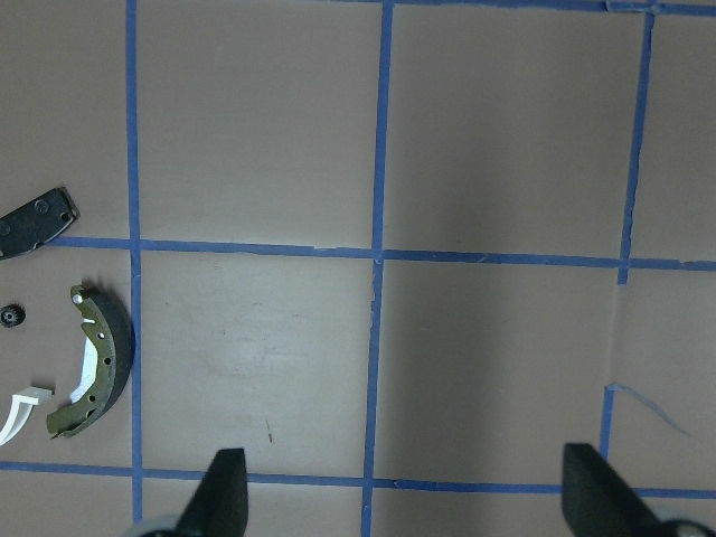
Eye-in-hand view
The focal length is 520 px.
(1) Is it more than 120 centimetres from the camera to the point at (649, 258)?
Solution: no
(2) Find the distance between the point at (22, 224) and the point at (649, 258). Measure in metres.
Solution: 0.604
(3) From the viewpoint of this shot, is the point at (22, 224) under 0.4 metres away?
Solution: no
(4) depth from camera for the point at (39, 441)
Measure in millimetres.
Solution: 548
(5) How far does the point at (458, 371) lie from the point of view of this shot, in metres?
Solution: 0.535
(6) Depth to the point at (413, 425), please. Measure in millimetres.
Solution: 545
